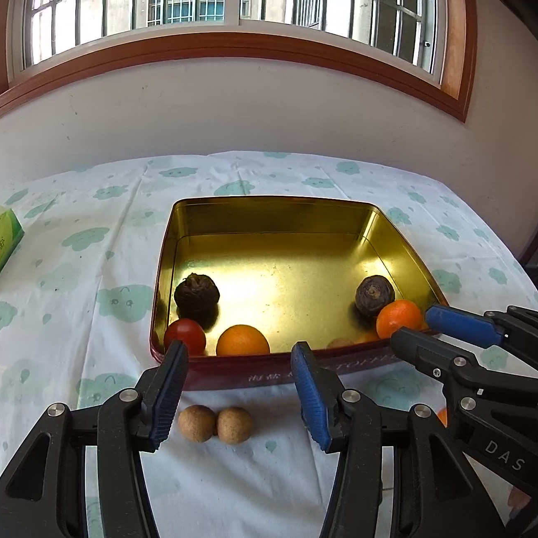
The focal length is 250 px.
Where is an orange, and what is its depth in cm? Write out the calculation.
Pixel: (238, 339)
Edges: (218, 340), (265, 339)
Size in pixels = sqrt((265 - 218)^2 + (340 - 339)^2) = 47 px
Physical size: about 3.2 cm
Depth = focal length * physical size / size in pixels = 250 * 3.2 / 47 = 17.0 cm
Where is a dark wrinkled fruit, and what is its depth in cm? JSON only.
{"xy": [376, 292], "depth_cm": 20.6}
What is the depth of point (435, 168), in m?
0.618
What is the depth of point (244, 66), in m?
0.432
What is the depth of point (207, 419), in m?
0.138
